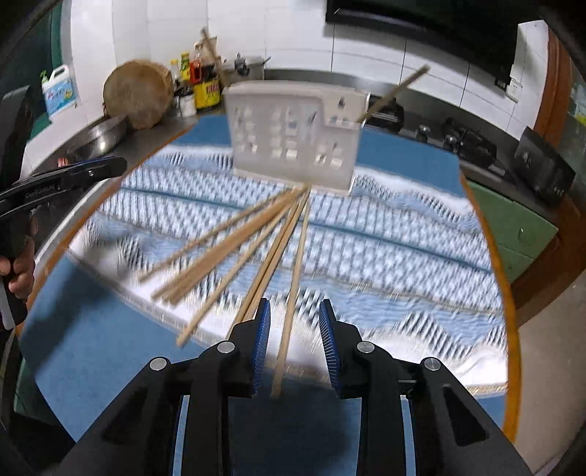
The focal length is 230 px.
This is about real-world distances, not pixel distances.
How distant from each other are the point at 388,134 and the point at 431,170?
0.132 m

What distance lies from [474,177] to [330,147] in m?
0.580

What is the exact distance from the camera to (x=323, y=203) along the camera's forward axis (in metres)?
0.300

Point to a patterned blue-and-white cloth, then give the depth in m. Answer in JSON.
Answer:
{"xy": [385, 256], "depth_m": 0.245}

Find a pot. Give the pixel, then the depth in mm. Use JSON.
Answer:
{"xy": [245, 68], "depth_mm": 637}

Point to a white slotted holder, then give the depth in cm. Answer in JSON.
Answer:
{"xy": [293, 136], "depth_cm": 26.4}

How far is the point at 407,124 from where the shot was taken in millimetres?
666

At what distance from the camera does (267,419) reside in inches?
5.67

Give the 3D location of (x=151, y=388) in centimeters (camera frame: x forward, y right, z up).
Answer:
(5.4, -4.7, -4.6)

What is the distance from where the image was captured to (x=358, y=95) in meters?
0.239

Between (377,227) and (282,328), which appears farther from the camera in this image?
(377,227)

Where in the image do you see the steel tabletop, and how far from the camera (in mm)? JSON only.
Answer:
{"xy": [154, 141], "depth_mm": 537}

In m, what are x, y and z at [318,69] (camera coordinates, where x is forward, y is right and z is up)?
(0.808, 0.127, 0.850)

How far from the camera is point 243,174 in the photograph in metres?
0.347

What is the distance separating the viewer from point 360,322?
0.650 feet

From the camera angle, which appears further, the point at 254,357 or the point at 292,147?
the point at 292,147

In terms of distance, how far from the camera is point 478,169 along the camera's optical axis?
0.502 metres

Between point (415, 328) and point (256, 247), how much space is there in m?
0.190

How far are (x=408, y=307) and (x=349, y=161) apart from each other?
0.630ft

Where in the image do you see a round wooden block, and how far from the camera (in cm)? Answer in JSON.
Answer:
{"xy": [137, 93], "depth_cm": 52.5}

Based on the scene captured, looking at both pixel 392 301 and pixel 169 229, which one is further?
pixel 169 229

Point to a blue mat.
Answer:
[103, 352]

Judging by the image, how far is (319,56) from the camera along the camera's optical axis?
2.477 feet
